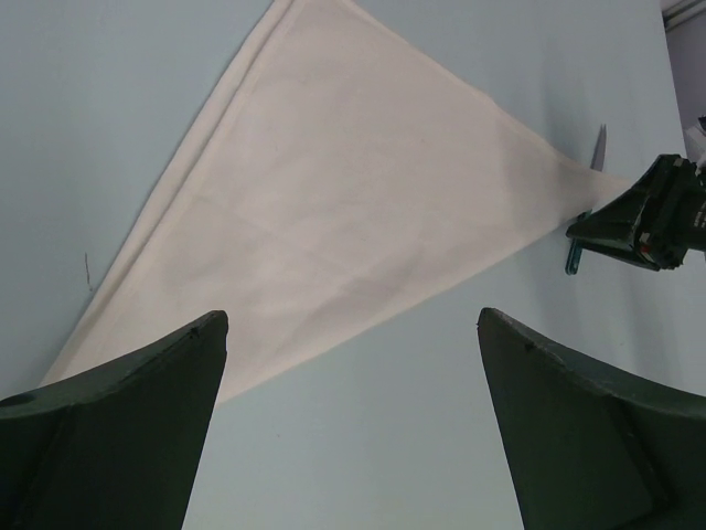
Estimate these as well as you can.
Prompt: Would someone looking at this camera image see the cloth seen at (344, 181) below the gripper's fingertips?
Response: No.

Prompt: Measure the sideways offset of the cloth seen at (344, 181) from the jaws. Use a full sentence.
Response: To be in line with the cloth seen at (344, 181), the fingertips should slide 0.8 cm to the left.

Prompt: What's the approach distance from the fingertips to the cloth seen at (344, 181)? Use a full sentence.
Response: Measured along the approach axis, the fingertips are short of the cloth seen at (344, 181) by 22.2 cm.

